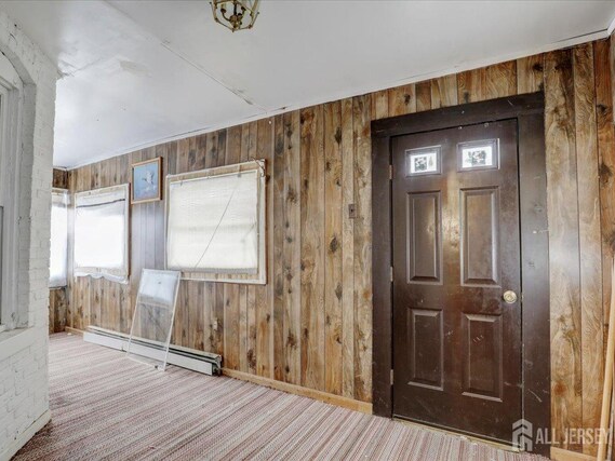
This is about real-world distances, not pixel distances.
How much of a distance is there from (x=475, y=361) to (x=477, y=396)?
0.75ft

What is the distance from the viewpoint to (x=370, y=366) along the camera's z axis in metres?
2.60

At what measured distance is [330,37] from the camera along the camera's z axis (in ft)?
6.63

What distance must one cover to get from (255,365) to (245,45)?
266 cm

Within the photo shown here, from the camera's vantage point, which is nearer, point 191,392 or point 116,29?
point 116,29

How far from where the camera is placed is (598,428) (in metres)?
1.92

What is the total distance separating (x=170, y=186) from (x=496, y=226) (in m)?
3.28

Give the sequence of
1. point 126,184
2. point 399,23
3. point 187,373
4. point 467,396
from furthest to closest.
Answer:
point 126,184
point 187,373
point 467,396
point 399,23

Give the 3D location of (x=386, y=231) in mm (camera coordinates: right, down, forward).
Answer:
(594, 9, 2540)

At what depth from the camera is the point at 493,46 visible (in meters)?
2.10

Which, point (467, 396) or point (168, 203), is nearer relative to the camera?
point (467, 396)

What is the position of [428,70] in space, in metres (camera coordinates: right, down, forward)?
(0.85, -1.12, 2.37)

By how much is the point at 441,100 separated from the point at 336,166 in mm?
907

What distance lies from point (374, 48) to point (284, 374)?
266 centimetres

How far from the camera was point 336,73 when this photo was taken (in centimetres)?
245

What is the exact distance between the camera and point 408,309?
2471 mm

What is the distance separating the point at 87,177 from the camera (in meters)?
4.93

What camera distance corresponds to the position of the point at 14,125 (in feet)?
7.12

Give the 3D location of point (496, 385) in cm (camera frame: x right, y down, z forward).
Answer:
(122, 100, 218)

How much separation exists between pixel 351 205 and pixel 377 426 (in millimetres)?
1631

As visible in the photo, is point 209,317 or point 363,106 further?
point 209,317

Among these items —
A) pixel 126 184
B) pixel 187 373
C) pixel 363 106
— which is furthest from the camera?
pixel 126 184

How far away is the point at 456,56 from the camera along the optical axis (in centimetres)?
221
